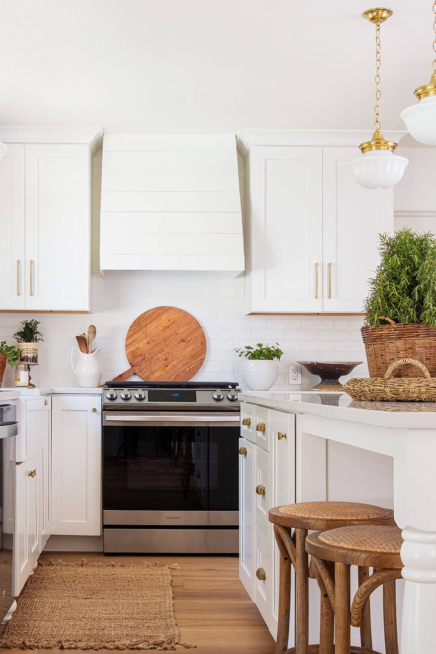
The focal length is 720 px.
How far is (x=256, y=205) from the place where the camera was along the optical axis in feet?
14.4

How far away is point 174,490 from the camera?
12.8 ft

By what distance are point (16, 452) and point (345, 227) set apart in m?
2.50

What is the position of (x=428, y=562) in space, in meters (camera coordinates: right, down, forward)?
(0.36, 0.41, 1.22)

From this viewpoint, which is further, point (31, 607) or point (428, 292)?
point (31, 607)

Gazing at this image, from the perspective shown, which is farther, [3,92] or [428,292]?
[3,92]

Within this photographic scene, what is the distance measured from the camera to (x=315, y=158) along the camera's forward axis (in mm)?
4422

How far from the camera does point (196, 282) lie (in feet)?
15.4

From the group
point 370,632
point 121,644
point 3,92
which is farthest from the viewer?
point 3,92

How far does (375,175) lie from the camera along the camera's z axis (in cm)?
306

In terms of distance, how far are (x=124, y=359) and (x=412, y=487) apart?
11.4ft

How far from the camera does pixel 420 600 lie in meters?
1.22

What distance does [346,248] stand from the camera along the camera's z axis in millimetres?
4397

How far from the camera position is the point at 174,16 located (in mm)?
3031

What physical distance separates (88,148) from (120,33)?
4.05ft

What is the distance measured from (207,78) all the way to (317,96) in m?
0.64

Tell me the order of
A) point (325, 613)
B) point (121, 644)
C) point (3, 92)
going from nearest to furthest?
point (325, 613) → point (121, 644) → point (3, 92)

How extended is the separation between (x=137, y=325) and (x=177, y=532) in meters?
1.37

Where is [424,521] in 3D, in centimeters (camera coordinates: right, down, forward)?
(35, 33, 122)

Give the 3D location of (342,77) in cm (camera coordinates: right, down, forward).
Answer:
(60, -120, 367)

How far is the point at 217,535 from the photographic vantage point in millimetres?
3917

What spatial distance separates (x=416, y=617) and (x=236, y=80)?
2.98 meters

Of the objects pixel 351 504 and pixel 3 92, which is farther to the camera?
pixel 3 92
